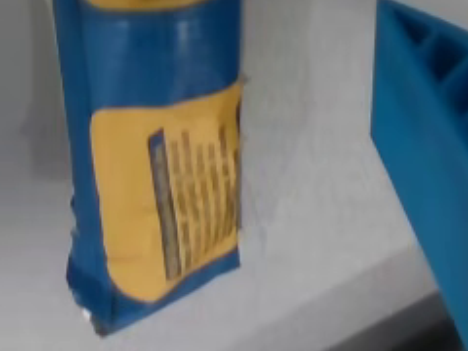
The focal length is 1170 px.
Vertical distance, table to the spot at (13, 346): 0.00 metres
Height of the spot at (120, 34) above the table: 0.03 metres
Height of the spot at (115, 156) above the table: 0.03 metres
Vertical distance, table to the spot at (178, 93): 0.03 metres
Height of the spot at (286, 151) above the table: 0.00 metres
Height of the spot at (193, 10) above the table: 0.03 metres
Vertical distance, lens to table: 0.23 metres
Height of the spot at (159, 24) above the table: 0.03 metres
